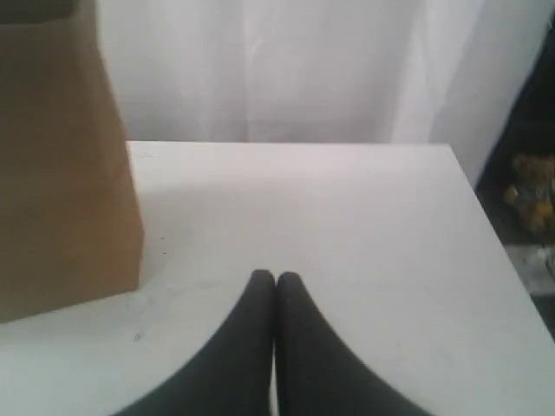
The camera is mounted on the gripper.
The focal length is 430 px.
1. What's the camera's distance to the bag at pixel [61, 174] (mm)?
around 321mm
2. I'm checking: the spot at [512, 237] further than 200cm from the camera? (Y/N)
N
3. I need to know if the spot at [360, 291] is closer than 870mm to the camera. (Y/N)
Y
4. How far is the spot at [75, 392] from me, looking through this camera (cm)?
around 36.8cm
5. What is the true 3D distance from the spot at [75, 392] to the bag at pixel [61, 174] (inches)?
around 7.5in
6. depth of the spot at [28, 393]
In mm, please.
around 369mm
